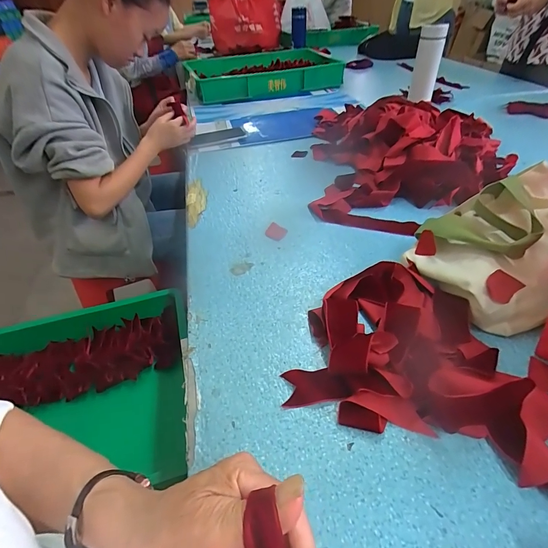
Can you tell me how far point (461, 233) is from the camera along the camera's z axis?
40.8cm

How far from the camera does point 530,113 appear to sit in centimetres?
93.8

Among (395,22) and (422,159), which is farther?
(395,22)

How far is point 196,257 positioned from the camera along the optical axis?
530 mm

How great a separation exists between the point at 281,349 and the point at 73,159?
1.877 ft

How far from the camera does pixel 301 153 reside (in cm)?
81.4

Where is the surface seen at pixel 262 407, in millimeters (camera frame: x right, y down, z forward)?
(-12, 135, 337)

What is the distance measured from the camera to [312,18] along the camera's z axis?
196.1 centimetres

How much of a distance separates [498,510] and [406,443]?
0.253 ft

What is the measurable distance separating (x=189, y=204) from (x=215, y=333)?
0.342 meters

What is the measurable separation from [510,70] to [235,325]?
4.729ft

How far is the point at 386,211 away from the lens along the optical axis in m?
0.606

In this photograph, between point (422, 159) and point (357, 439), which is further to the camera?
point (422, 159)

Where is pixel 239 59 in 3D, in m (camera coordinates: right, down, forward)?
(-0.132, -0.816, 1.268)

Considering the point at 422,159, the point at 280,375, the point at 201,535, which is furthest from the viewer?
the point at 422,159

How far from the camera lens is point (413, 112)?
67.0 cm

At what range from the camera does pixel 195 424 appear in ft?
1.066

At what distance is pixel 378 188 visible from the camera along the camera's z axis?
0.633m

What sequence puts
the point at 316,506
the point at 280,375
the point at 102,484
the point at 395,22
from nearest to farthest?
the point at 102,484
the point at 316,506
the point at 280,375
the point at 395,22

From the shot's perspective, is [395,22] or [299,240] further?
[395,22]

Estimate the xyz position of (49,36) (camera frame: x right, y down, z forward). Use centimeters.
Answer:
(-41.1, -43.6, 61.1)

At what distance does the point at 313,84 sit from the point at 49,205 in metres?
0.966

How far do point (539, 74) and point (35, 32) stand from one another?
4.907 ft
